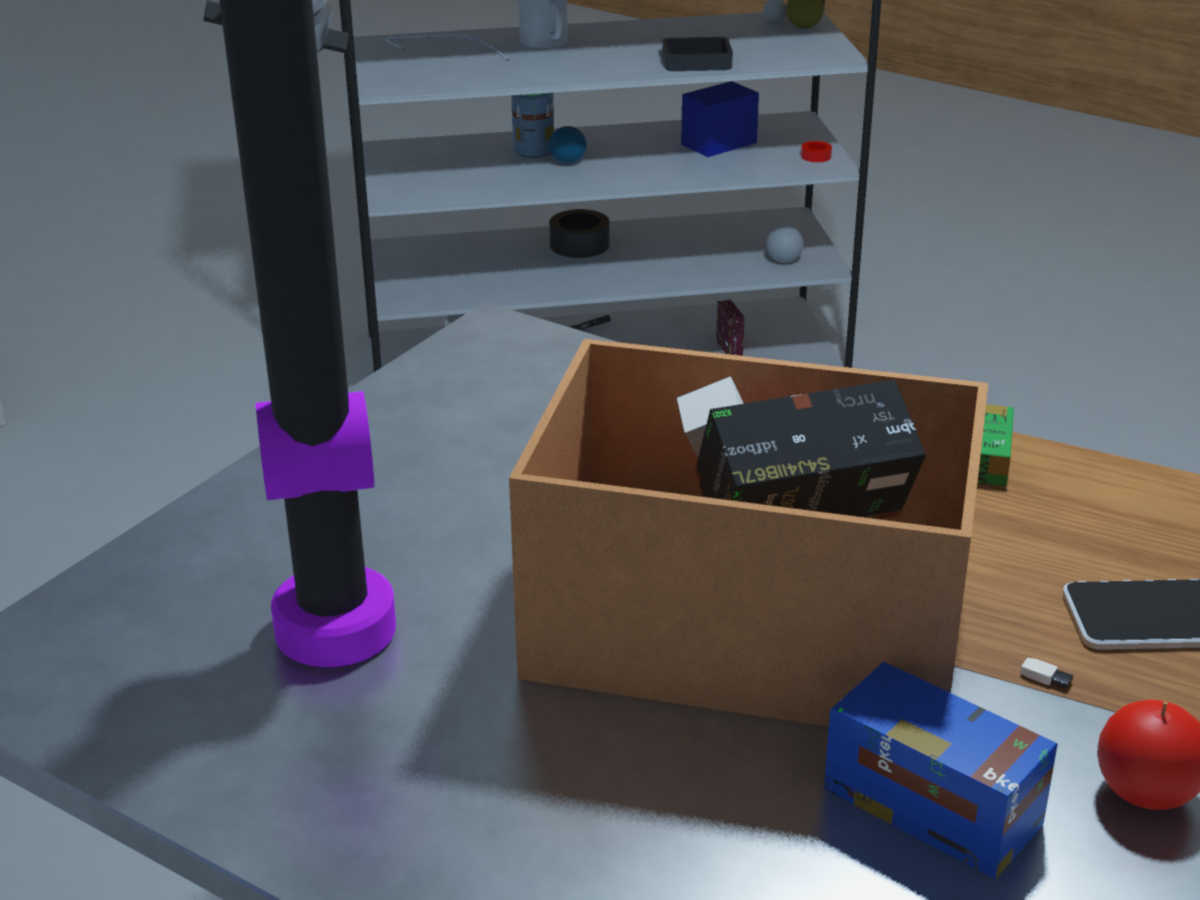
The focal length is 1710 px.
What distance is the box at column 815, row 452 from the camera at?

approximately 113 cm

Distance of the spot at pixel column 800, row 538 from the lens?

approximately 110 cm

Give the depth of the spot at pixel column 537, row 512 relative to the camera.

approximately 114 cm

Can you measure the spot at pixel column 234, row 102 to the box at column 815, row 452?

approximately 43 cm

